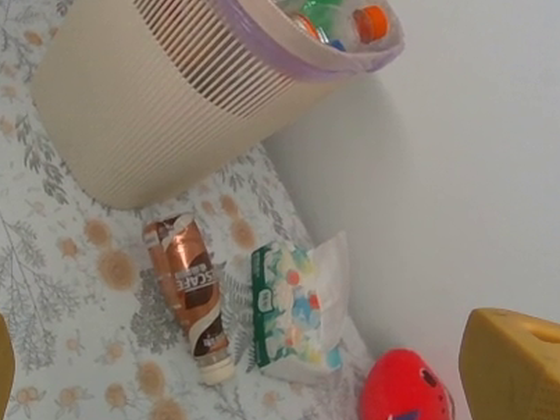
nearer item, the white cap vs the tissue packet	The white cap.
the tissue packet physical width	0.10 m.
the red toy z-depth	0.58 m.
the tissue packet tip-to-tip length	0.14 m.
